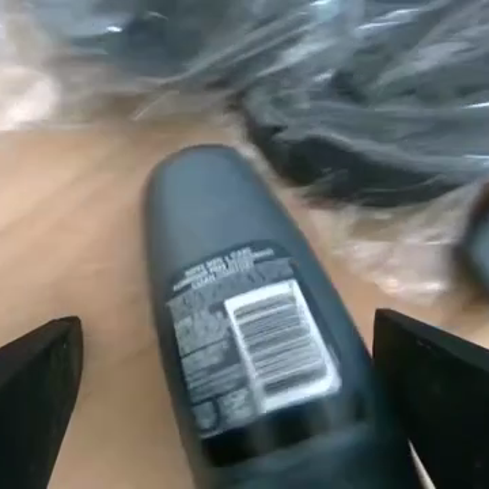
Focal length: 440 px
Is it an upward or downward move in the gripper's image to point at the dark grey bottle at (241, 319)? up
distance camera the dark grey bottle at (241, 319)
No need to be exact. 8 cm
